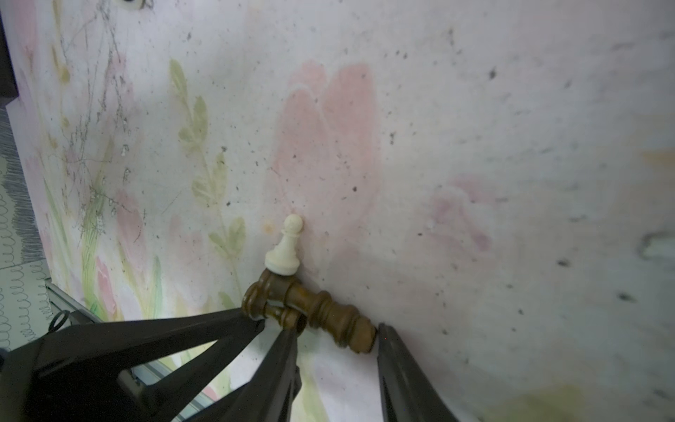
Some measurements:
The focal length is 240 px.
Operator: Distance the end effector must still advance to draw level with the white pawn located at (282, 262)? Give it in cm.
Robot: about 2.4 cm
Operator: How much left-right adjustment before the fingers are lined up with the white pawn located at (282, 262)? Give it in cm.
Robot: 2.4 cm to the left
